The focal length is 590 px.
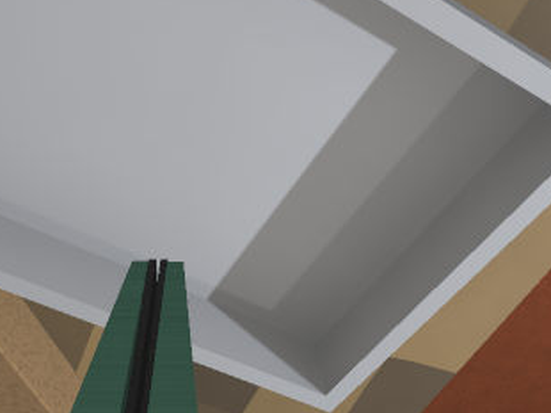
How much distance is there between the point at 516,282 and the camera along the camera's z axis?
253 mm

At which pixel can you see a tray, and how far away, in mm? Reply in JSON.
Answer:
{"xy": [150, 89], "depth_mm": 185}

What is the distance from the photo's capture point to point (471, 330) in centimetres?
26.8

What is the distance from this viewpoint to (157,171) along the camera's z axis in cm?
20.4

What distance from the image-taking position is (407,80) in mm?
192

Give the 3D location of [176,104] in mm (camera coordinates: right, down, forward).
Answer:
(-32, -33, 189)

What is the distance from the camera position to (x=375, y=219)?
22.4cm

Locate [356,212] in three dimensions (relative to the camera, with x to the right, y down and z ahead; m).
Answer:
(0.029, 0.002, 0.222)

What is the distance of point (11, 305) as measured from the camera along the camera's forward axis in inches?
8.94

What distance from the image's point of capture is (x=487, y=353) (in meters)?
1.589

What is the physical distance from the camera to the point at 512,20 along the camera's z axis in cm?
18.7
